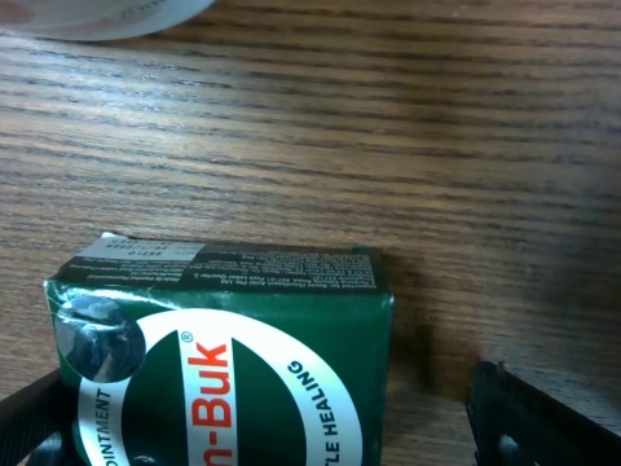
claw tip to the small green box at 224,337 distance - 1.1 in
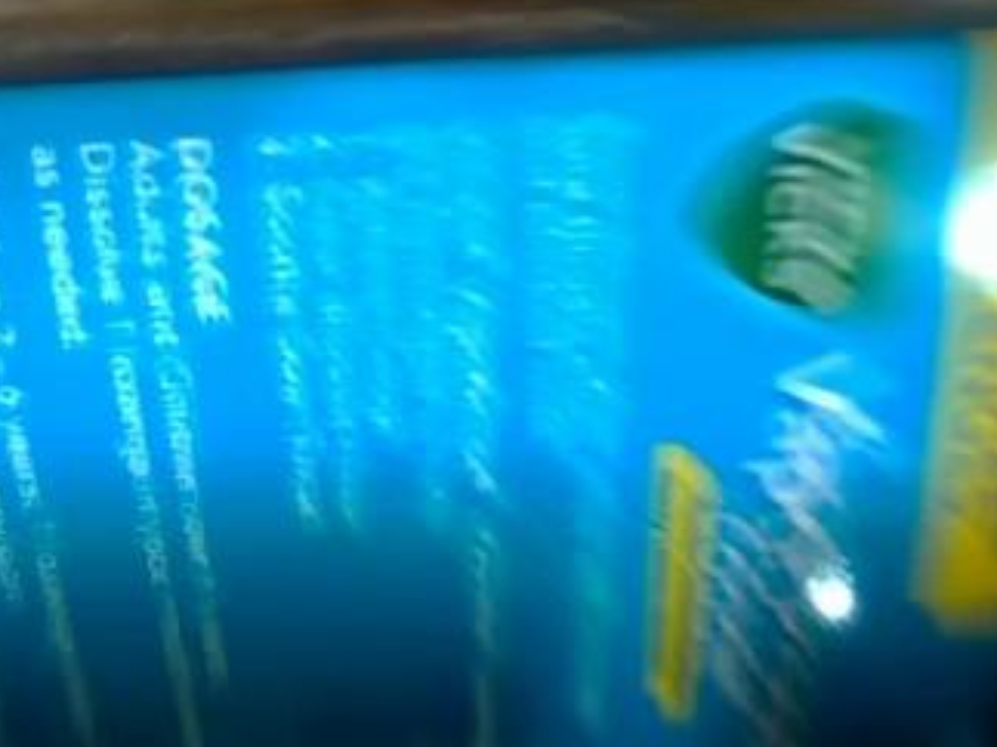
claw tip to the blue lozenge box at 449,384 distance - 1.8 in
